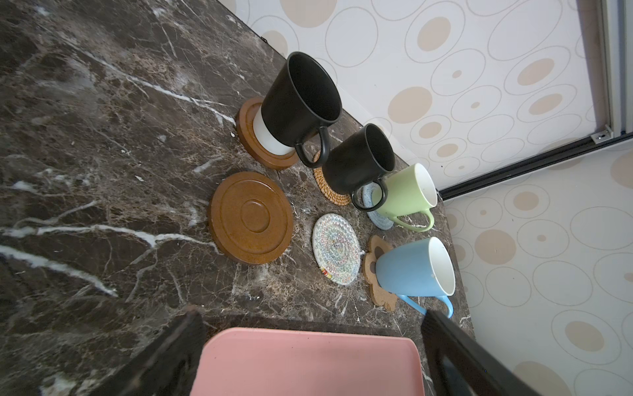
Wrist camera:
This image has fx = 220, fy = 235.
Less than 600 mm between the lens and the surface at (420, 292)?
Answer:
yes
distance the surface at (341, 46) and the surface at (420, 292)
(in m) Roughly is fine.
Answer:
0.46 m
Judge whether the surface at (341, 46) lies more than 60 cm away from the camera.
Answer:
no
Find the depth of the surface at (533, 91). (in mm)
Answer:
512 mm
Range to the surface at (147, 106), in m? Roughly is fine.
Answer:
0.24 m
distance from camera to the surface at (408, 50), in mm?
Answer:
458 mm
